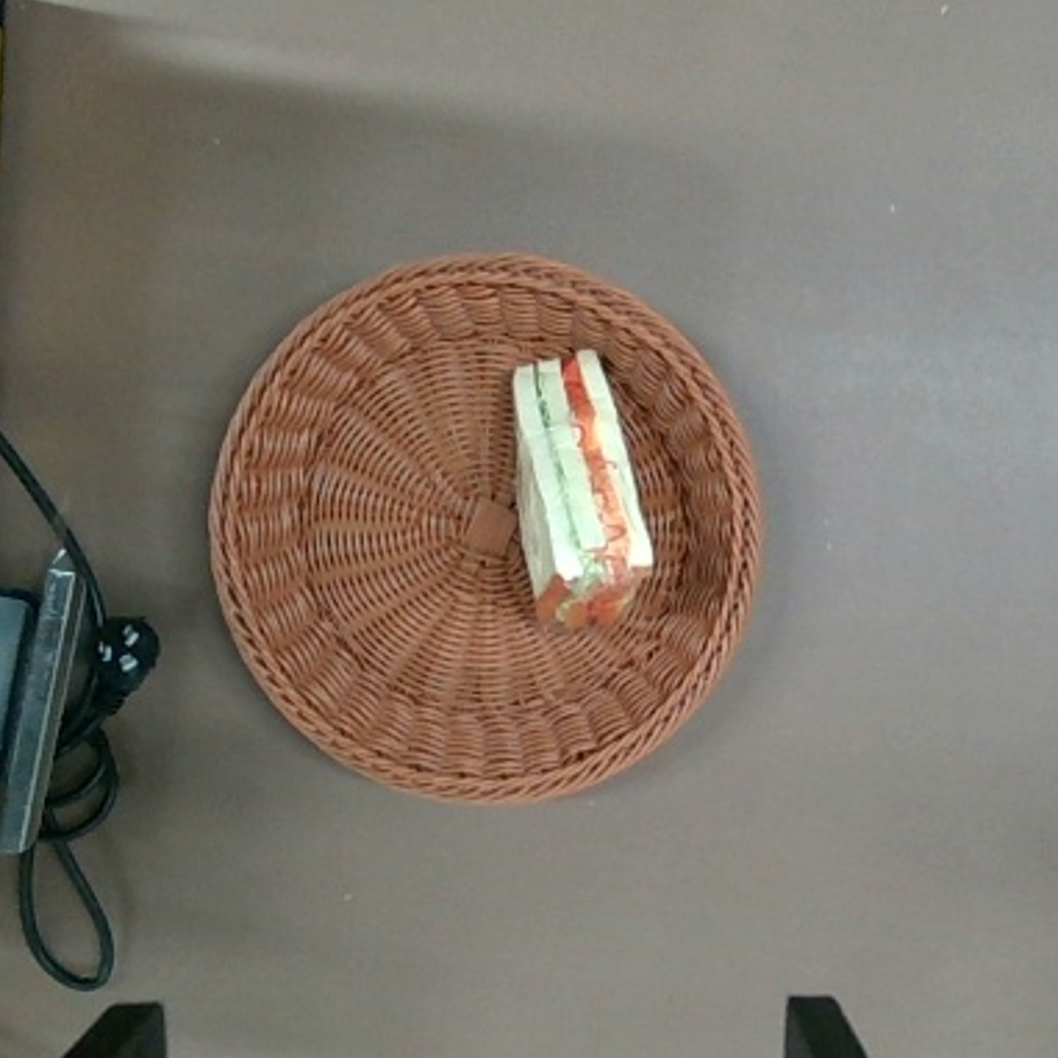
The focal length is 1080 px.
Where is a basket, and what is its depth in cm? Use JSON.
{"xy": [356, 559], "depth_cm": 61.2}
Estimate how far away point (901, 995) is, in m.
0.671
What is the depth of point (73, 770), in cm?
62.4
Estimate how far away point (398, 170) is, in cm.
60.0
